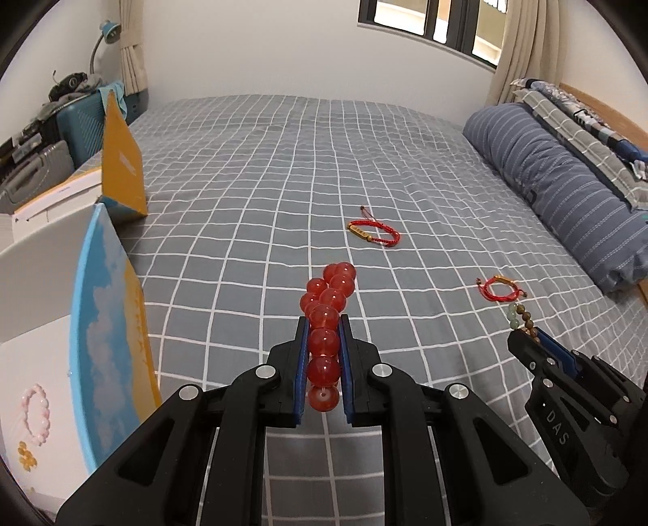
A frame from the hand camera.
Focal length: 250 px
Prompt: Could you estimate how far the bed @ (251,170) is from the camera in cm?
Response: 47.6 cm

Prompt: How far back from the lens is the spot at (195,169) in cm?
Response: 47.3 cm

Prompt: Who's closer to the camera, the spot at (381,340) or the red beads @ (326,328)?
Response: the red beads @ (326,328)

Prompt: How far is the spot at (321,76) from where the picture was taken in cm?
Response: 83.4 cm

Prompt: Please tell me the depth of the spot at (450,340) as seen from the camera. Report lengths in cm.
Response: 22.9 cm

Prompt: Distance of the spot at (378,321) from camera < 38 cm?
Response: yep

